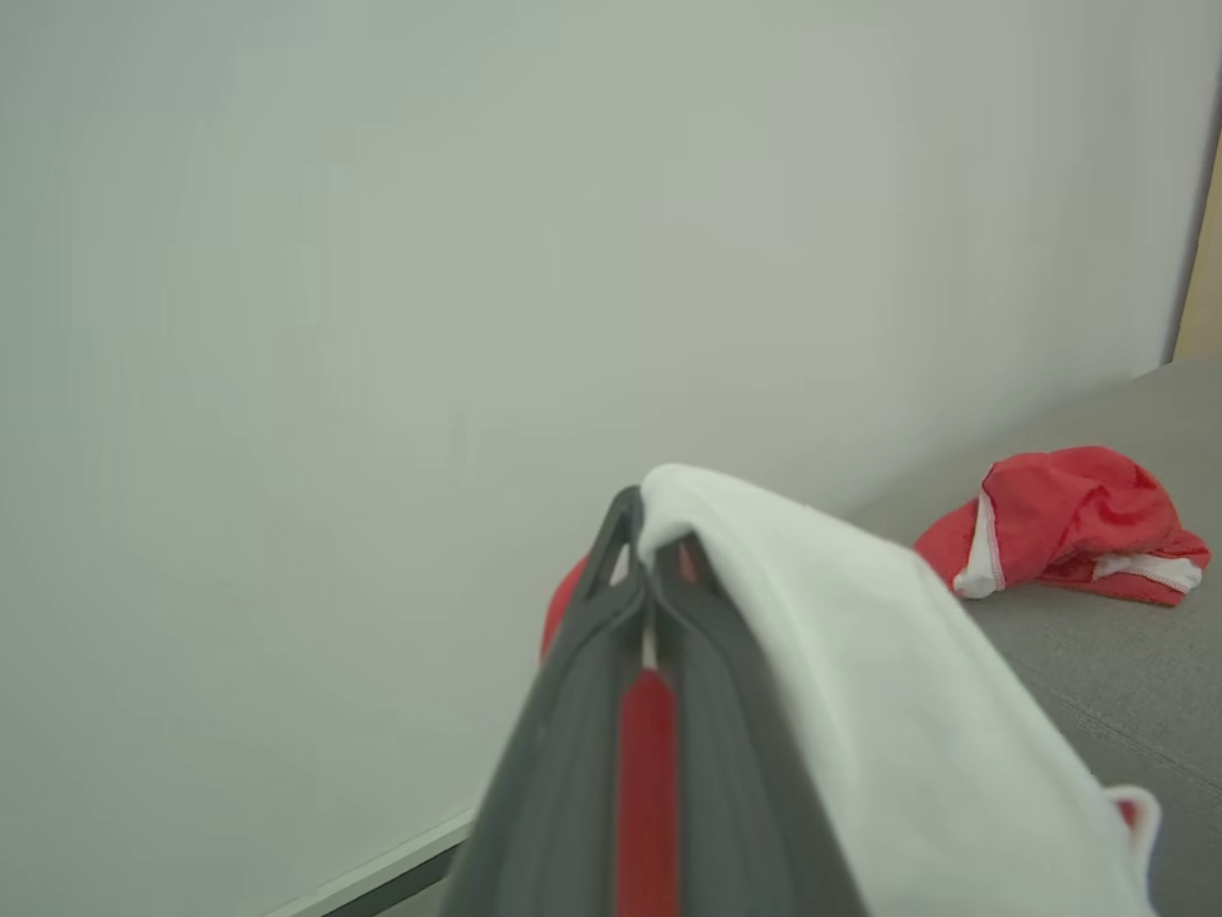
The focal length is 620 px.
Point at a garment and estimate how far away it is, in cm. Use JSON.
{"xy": [1069, 524], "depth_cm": 46.6}
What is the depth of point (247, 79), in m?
0.39
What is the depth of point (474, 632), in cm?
60.7
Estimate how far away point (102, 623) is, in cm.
43.1
